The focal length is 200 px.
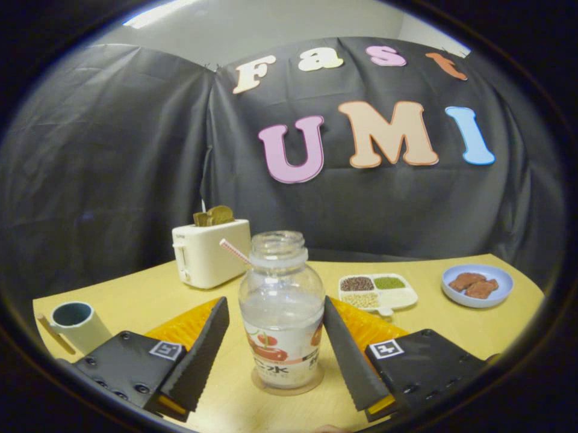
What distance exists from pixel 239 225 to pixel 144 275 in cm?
36.8

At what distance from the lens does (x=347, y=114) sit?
64.9 cm

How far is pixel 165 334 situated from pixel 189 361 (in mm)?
32

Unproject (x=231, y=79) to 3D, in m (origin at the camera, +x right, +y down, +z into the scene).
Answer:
(-0.351, -1.012, 0.921)

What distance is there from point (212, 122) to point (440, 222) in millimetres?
1281

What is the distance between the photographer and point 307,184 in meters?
0.78

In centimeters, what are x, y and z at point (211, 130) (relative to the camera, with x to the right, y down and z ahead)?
(-46.4, -60.2, 102.4)

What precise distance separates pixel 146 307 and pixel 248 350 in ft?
0.84

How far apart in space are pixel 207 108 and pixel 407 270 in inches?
55.50

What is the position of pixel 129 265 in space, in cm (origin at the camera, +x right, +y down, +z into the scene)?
(-76.1, 26.1, 68.8)

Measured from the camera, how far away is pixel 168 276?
18.21 inches

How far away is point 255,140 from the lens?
2.898 ft

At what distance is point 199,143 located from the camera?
1020 mm

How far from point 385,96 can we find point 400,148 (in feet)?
0.88

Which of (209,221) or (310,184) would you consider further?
(310,184)

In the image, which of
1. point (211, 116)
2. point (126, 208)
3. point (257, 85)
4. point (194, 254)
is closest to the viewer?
point (194, 254)

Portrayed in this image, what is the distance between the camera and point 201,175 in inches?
41.66

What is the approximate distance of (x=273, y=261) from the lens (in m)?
0.11

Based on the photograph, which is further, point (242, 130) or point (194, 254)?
point (242, 130)

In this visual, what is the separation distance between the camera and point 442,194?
0.53 m

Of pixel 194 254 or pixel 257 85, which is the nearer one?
pixel 194 254

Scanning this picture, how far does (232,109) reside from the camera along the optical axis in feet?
3.06

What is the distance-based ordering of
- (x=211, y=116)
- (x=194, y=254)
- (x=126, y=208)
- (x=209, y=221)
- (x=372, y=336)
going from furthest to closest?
(x=211, y=116), (x=126, y=208), (x=209, y=221), (x=194, y=254), (x=372, y=336)
